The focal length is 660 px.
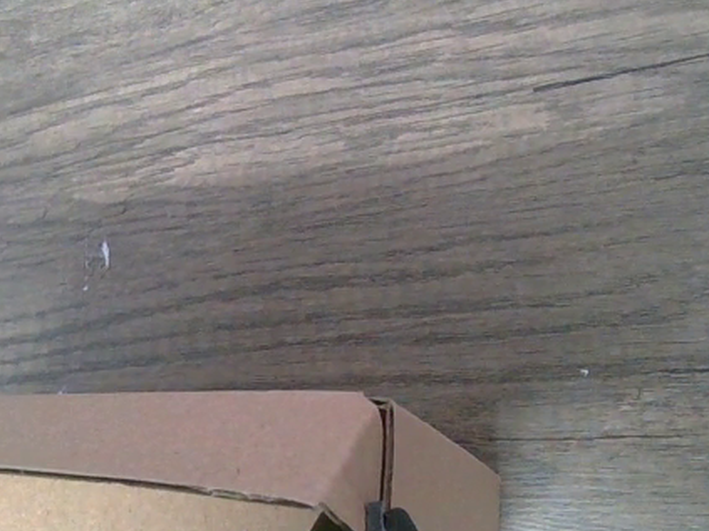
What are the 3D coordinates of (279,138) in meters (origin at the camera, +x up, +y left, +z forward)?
(0.051, 0.031, 0.270)

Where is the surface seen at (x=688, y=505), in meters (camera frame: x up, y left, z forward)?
(-0.074, -0.103, 0.195)

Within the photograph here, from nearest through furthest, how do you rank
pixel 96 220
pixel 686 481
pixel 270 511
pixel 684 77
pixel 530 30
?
pixel 270 511
pixel 686 481
pixel 684 77
pixel 530 30
pixel 96 220

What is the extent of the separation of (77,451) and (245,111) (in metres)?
0.194

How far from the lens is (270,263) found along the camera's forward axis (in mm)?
260

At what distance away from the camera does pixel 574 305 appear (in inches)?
8.61

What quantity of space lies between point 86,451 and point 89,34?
0.866ft

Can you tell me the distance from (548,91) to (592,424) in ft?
0.385

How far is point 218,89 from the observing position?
0.285 m

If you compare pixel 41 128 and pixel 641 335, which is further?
pixel 41 128

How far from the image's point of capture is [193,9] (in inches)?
11.78

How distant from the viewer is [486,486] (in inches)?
7.56

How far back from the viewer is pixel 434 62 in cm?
25.5

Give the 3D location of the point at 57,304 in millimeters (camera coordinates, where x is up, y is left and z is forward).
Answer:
(-17, 133, 290)

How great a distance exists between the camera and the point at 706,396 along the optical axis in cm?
20.0

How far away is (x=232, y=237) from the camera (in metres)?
0.268

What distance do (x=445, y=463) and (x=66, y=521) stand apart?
0.256 ft

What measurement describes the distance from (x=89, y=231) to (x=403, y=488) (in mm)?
228

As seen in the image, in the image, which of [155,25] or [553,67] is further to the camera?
[155,25]

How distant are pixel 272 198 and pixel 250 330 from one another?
54mm

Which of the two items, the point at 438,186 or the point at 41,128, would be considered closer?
the point at 438,186

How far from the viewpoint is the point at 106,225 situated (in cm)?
29.0

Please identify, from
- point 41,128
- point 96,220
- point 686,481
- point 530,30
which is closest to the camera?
point 686,481
